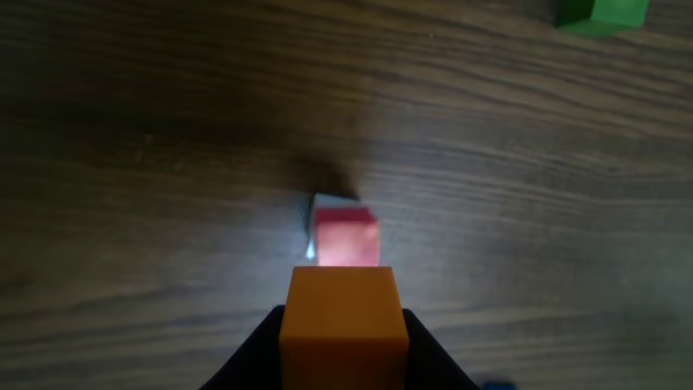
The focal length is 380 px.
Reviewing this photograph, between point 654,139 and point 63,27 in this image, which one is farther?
point 654,139

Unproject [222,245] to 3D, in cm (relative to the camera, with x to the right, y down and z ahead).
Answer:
(-6.7, 2.7, 20.0)

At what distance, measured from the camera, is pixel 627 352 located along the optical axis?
25.0cm

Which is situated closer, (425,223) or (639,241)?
(425,223)

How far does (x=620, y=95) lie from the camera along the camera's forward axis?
0.211m

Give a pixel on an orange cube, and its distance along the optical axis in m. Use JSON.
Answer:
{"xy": [344, 331], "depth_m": 0.075}

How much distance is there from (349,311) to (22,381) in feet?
0.764

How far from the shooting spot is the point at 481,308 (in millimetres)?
228

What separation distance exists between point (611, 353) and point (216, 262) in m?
0.257

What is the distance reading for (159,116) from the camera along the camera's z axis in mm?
183

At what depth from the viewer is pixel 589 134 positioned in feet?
0.699

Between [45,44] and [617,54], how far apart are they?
290mm

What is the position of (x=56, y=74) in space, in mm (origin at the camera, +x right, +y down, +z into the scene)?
(-138, -57, 173)

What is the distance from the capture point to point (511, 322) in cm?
23.3

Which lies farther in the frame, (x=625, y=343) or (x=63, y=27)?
(x=625, y=343)

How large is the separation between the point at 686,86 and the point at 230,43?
0.823 feet

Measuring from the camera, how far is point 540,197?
0.218 metres

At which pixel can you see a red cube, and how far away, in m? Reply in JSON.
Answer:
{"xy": [346, 237], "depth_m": 0.158}

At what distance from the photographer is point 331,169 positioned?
199 millimetres
